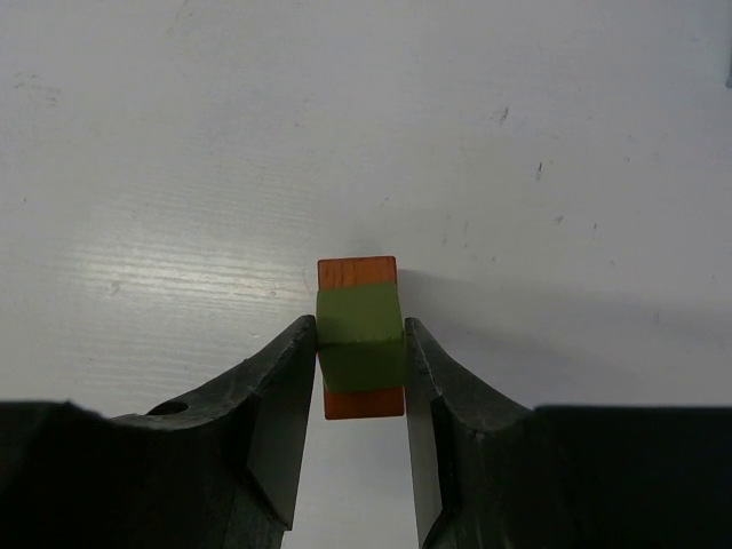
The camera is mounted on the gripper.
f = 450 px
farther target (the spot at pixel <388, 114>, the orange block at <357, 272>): the spot at pixel <388, 114>
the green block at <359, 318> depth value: 15.1cm
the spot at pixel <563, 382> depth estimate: 23.8cm
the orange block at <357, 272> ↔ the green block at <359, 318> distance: 2.1cm
